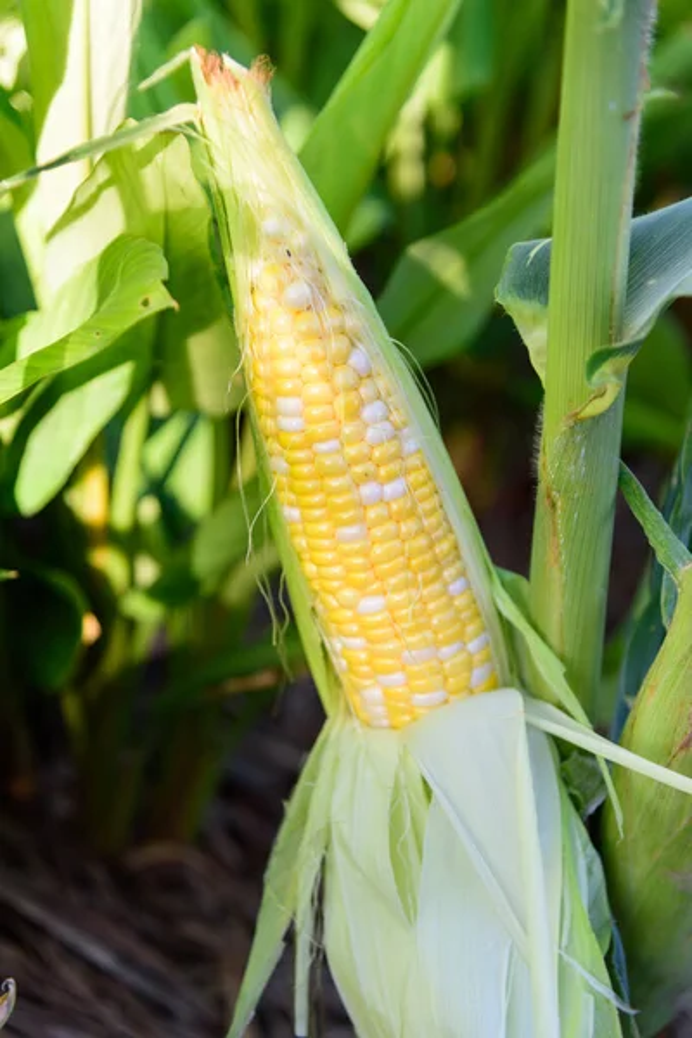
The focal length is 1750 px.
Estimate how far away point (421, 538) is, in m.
0.486
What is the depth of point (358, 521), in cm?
47.9
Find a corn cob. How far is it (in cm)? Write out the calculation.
Pixel: (353, 474)
Endpoints: (213, 70), (431, 708)
Apparent size = √((431 − 213)² + (708 − 70)²) = 674 px
Physical size ≈ 18.5 cm
Distance from the camera = focal length × physical size / apparent size = 1750 × 18.5 / 674 = 48.0 cm
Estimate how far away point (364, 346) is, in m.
0.473
